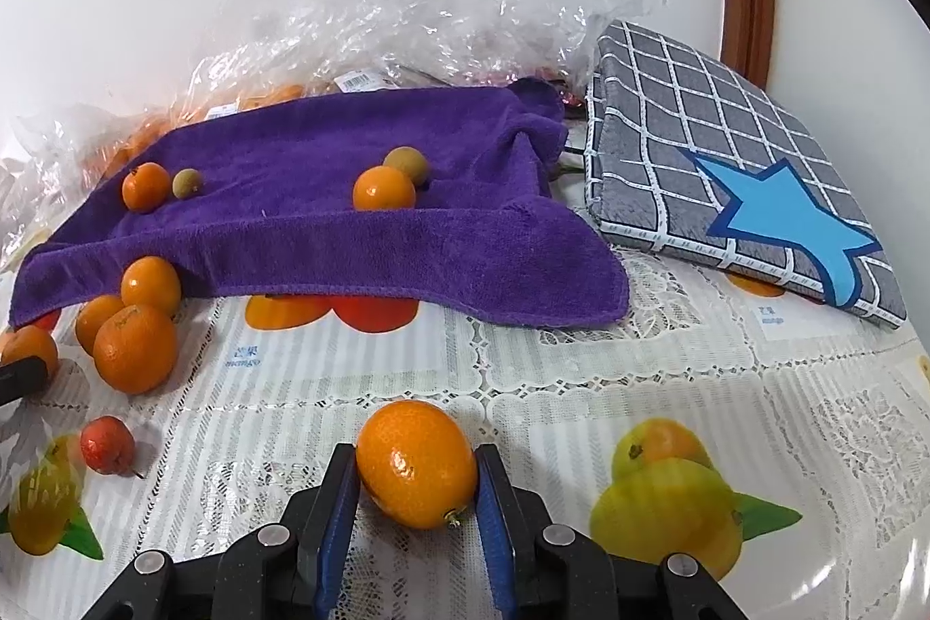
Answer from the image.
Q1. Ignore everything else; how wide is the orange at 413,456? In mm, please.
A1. 29 millimeters

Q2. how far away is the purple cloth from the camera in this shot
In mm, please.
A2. 149 millimeters

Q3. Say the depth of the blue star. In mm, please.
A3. 172 millimeters

